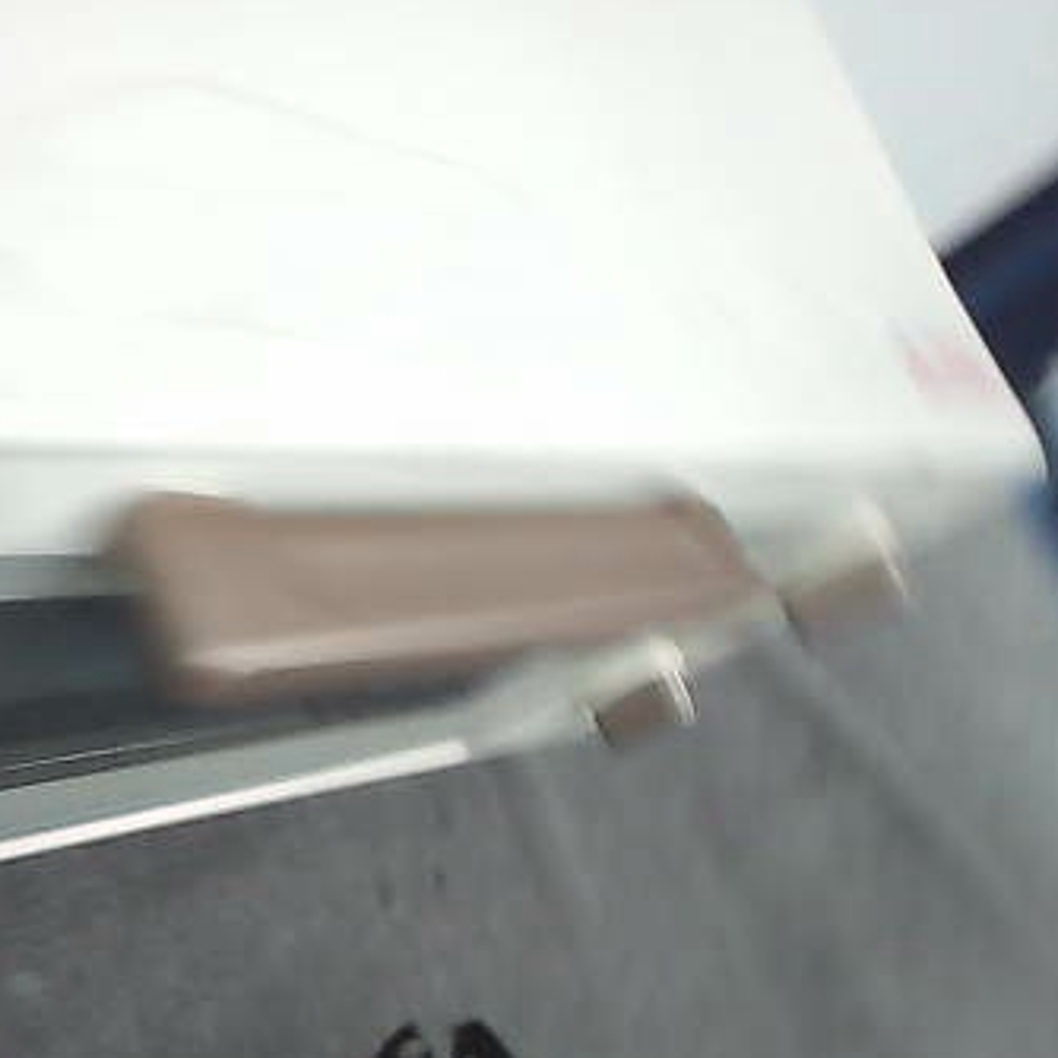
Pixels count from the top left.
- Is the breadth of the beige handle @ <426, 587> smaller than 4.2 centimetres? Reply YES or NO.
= YES
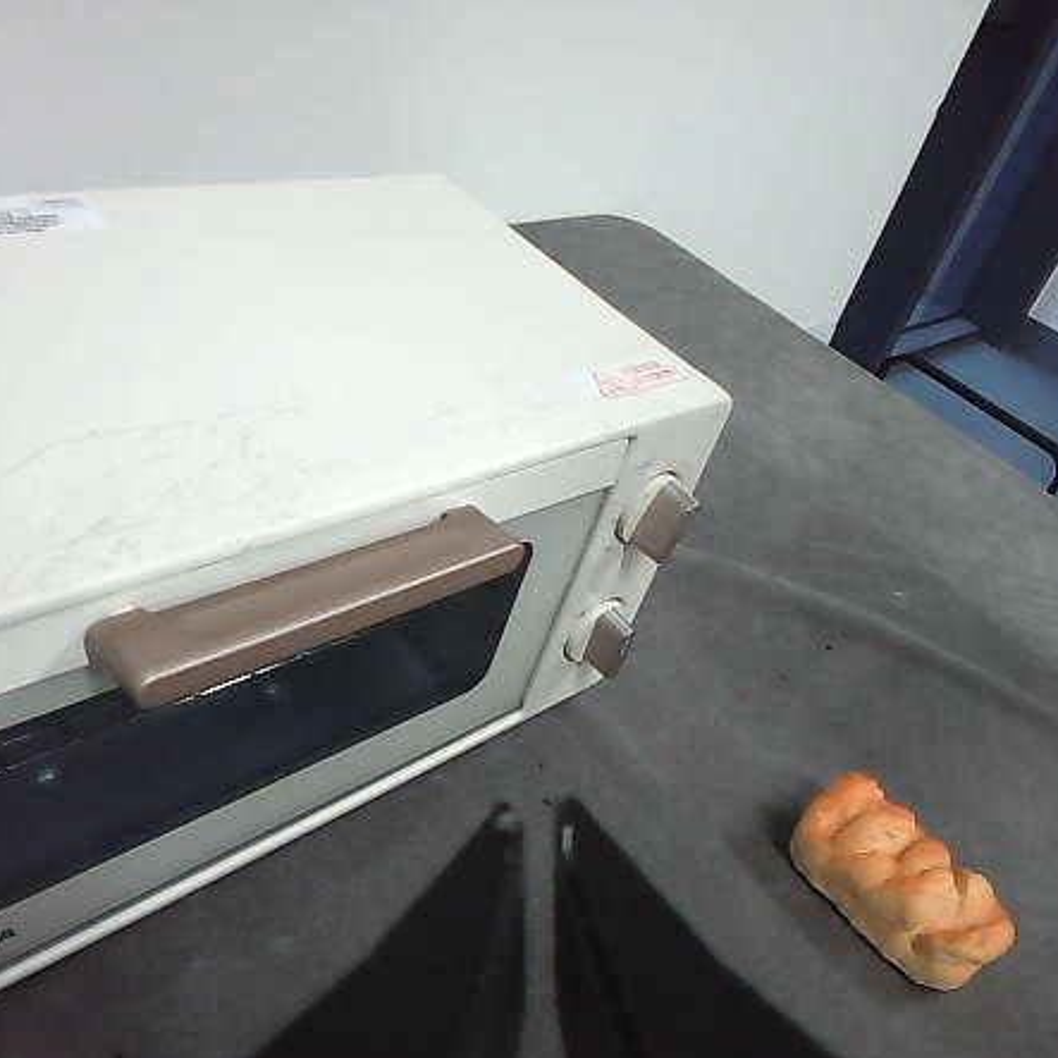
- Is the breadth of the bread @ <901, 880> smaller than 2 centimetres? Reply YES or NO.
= NO
